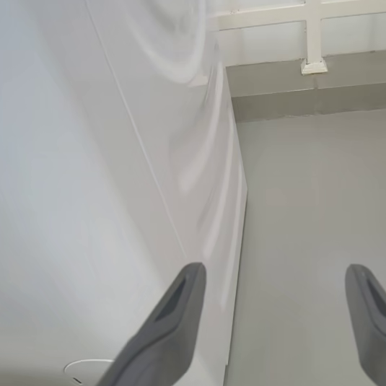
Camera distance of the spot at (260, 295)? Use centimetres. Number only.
54.1
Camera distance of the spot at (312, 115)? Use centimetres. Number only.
99.2
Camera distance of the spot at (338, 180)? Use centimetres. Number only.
72.9
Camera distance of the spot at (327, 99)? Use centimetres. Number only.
96.1
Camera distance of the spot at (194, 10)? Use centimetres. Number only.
44.0
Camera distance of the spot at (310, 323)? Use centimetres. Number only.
47.5
